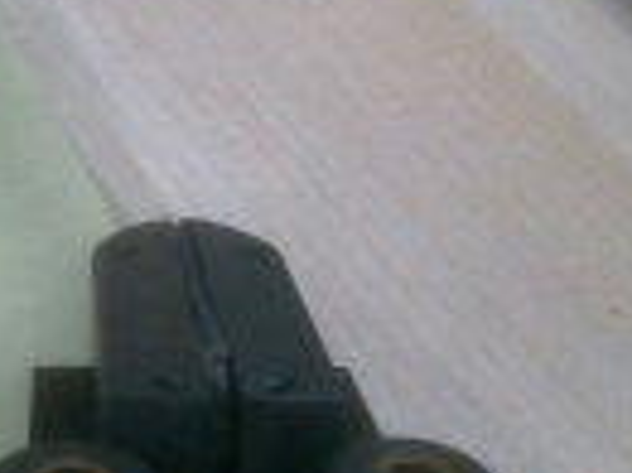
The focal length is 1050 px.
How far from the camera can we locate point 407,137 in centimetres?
14.4

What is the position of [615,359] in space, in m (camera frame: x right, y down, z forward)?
(0.034, 0.015, 0.135)

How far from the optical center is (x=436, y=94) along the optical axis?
147mm

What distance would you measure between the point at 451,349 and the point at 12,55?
0.224ft

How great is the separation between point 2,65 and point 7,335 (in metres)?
0.047

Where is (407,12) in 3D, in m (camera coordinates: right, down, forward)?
(0.012, -0.031, 0.152)

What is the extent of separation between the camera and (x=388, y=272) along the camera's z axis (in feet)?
0.446

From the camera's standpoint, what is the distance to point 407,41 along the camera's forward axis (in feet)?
0.491

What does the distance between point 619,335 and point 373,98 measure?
0.042 meters

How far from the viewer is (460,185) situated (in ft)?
0.465

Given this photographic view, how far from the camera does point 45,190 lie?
0.372 feet

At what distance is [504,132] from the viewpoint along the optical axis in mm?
146

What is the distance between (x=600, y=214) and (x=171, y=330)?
0.255 feet

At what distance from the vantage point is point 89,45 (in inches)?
5.65

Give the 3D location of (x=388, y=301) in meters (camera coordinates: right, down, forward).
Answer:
(0.008, 0.008, 0.134)

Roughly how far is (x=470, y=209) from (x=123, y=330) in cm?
7.1

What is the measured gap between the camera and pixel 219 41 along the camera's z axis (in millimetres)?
146
